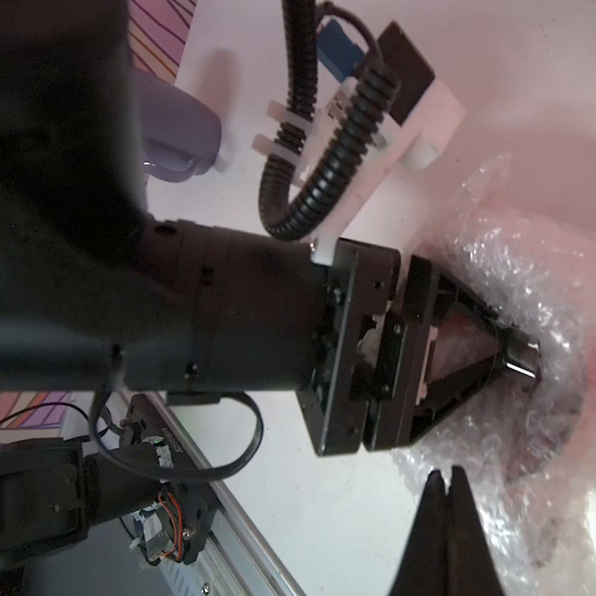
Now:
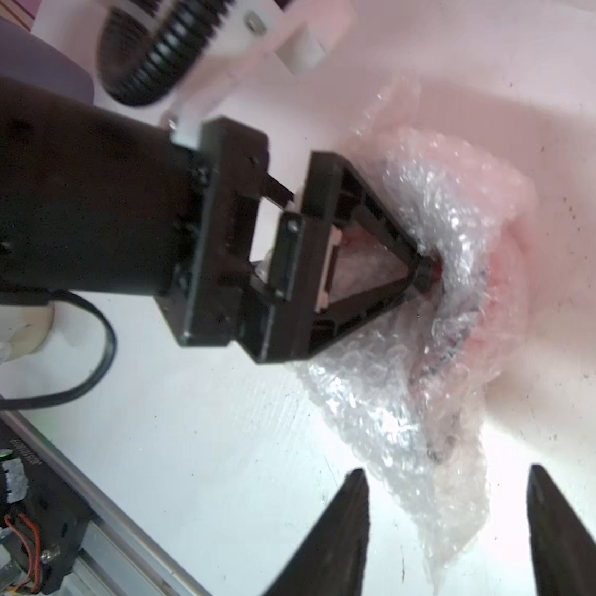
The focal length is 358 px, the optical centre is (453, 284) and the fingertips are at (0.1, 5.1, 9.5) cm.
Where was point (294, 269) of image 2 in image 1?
[398, 369]
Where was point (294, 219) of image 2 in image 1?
[398, 323]
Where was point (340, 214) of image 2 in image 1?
[437, 314]
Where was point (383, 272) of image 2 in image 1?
[474, 352]
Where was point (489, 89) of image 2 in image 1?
out of view
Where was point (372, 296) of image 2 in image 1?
[464, 377]
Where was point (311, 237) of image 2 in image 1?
[413, 339]
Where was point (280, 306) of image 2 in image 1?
[386, 402]
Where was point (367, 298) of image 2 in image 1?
[460, 381]
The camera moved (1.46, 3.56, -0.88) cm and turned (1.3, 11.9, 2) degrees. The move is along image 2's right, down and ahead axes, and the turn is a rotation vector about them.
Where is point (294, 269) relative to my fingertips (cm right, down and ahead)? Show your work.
In image 1: (398, 369)
Lens distortion: small
Corrected for the turn = (398, 369) rotated by (-1.3, -11.9, -2) degrees = (321, 386)
Disparity in y = 386 − 269 = 117 px
Pixels from centre = 386 − 284 = 102 px
Depth = (focal length × move down − pixels from centre × move ahead) ÷ disparity = (358 × 3.56 − 102 × (-0.88)) ÷ 117 = (1274.48 − (-89.76)) ÷ 117 = 1364.24 ÷ 117 = 11.7 cm
Right of the camera = (x − centre x) × depth ÷ focal length = (294 − 453) × 11.7 ÷ 358 = -5.2 cm
Down from the camera = (y − centre y) × depth ÷ focal length = (269 − 284) × 11.7 ÷ 358 = -0.5 cm
Offset = (right, down, depth) − fingertips = (-5.2, -0.5, 11.7) − (0.1, 5.1, 9.5) = (-5.3, -5.6, 2.2) cm
Would closing now pinch that exact spot? no
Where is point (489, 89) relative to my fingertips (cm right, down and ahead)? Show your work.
In image 1: out of view, so can't triangulate
Depth by eye ≈ 23.6 cm
Right of the camera ≈ 2.4 cm
Down from the camera ≈ -12.0 cm
Offset = (right, down, depth) − fingertips = (2.4, -12.0, 23.6) − (0.1, 5.1, 9.5) = (2.3, -17.1, 14.1) cm
Would closing now pinch that exact spot? no
